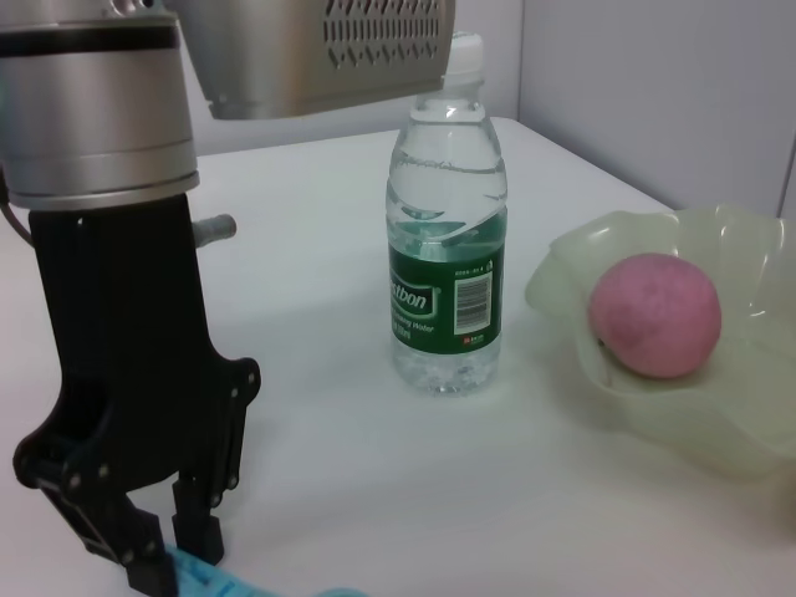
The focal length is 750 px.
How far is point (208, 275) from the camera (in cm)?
52.1
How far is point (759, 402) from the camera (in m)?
0.386
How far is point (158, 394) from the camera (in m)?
0.243
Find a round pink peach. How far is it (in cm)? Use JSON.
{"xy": [656, 315], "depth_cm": 37.7}
